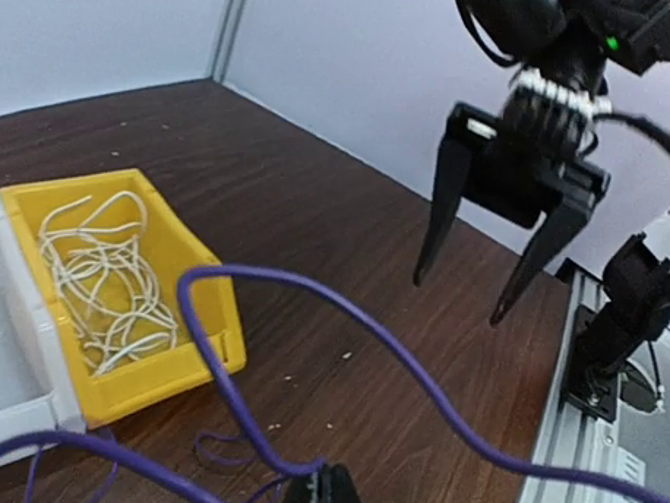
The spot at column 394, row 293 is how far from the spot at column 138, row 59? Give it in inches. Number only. 21.7
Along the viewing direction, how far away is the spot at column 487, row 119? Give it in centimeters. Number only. 25.4
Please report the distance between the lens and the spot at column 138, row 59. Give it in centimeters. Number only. 70.4
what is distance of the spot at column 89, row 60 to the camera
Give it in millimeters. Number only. 626
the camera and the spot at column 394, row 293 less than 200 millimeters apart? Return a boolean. false
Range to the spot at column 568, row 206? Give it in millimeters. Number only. 244
